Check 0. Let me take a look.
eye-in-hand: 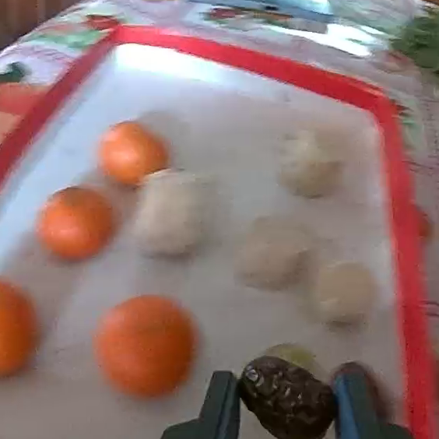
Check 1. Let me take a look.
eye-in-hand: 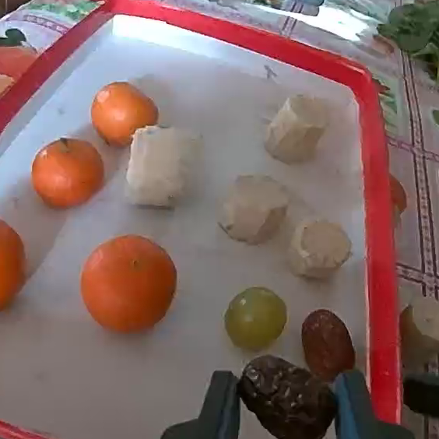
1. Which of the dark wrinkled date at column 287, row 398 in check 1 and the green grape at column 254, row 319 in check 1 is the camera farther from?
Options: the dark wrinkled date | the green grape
the green grape
